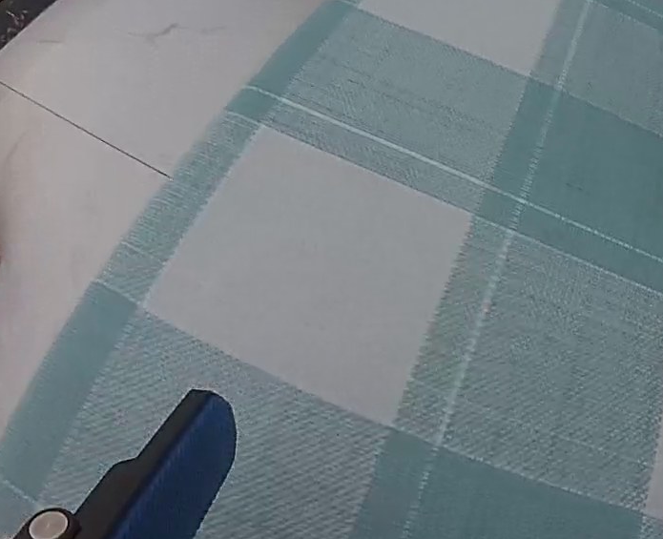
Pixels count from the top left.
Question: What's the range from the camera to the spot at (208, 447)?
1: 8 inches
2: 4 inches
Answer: 2

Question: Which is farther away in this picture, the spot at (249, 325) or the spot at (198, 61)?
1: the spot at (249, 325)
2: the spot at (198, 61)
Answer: 2

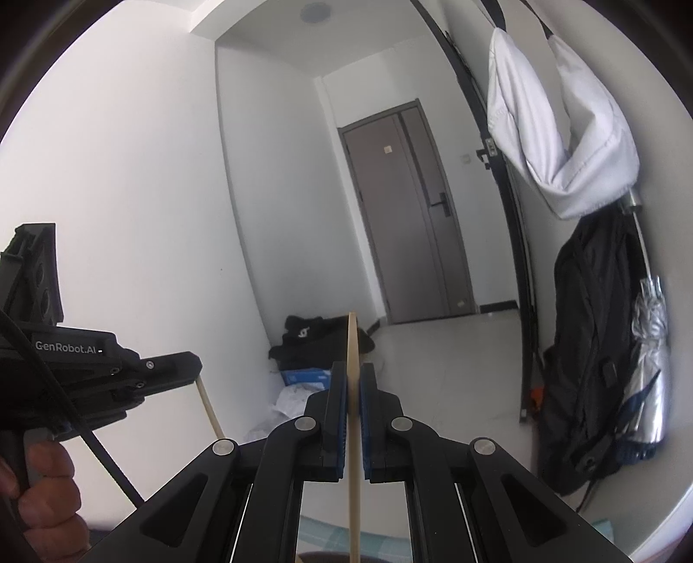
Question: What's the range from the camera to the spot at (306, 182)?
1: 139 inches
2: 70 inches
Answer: 2

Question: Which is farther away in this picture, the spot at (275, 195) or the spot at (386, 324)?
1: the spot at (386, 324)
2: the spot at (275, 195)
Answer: 1

